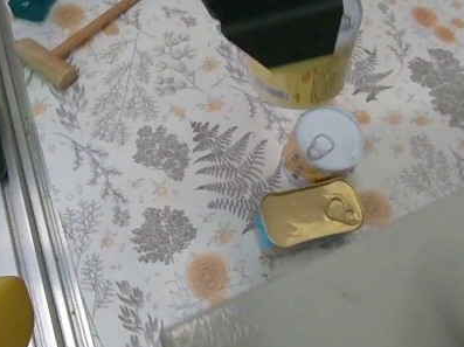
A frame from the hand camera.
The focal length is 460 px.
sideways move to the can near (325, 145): Right 0.076 meters.
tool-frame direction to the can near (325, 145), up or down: Down.
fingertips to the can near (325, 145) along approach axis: 0.342 meters.
